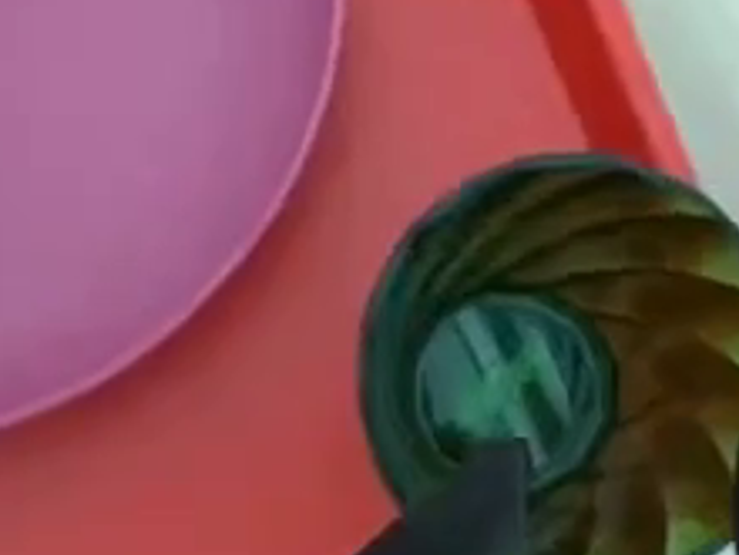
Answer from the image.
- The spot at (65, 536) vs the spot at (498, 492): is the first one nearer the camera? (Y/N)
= N.
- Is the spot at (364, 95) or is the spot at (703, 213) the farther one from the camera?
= spot at (364, 95)
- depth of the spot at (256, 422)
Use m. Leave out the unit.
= 0.316
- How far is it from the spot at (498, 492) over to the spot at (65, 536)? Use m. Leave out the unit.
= 0.246
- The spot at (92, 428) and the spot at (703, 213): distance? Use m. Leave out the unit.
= 0.185
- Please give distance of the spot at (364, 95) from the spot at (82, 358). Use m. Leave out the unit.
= 0.110
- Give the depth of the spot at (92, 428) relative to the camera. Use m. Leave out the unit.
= 0.316
